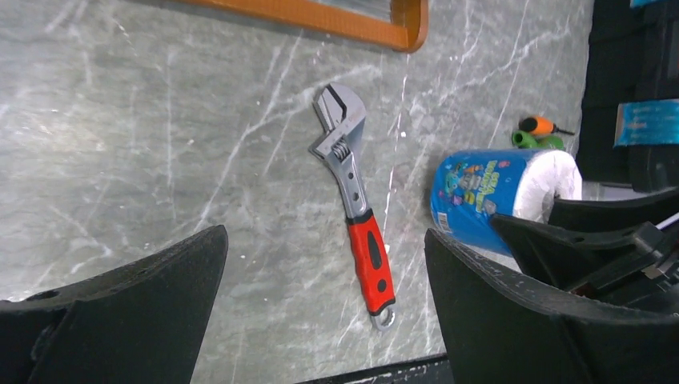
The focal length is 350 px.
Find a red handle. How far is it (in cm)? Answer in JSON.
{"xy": [373, 271], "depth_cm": 34.4}
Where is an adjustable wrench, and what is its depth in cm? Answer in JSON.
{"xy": [338, 106], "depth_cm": 30.7}
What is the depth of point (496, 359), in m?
0.082
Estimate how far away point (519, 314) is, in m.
0.072
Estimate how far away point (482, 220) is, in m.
0.319
